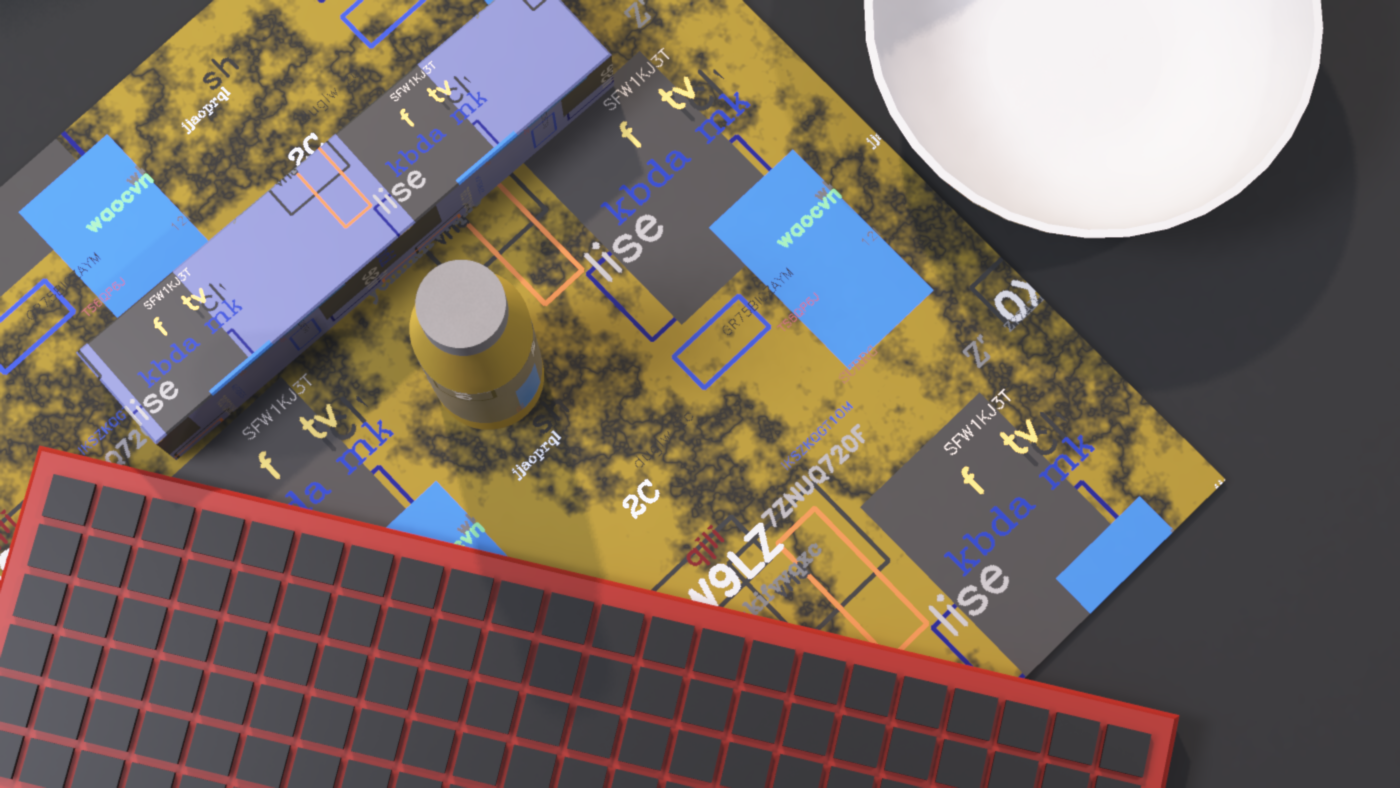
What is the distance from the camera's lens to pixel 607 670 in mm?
881

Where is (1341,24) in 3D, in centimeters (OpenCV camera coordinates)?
(25.3, -14.6, 95.1)

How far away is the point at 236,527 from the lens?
89.0cm

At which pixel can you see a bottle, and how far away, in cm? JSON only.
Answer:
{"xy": [477, 345], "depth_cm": 79.8}

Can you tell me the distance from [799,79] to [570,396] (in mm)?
154

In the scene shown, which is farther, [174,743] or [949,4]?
[949,4]

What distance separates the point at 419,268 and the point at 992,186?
0.221 metres

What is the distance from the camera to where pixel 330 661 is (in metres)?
0.881

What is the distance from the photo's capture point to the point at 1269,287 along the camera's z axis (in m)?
0.931

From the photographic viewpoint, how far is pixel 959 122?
932 mm

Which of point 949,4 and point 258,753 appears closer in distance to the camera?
point 258,753

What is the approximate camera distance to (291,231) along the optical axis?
2.919ft

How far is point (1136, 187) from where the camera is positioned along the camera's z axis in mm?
924

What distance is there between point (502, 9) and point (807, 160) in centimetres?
13.1

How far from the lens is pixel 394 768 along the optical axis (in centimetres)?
87.7

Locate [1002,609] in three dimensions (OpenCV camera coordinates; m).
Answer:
(0.113, 0.081, 0.904)

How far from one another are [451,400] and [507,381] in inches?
1.34
